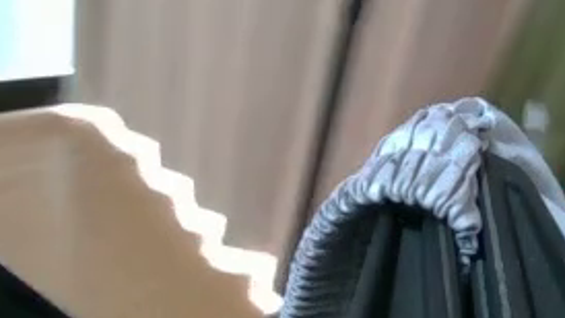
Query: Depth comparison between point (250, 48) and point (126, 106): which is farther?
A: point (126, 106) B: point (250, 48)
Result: A
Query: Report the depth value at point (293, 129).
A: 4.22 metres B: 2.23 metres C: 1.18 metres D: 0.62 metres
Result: C
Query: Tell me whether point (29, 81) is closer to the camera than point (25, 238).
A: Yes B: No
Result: B
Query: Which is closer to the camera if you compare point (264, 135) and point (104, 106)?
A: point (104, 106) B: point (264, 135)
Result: B
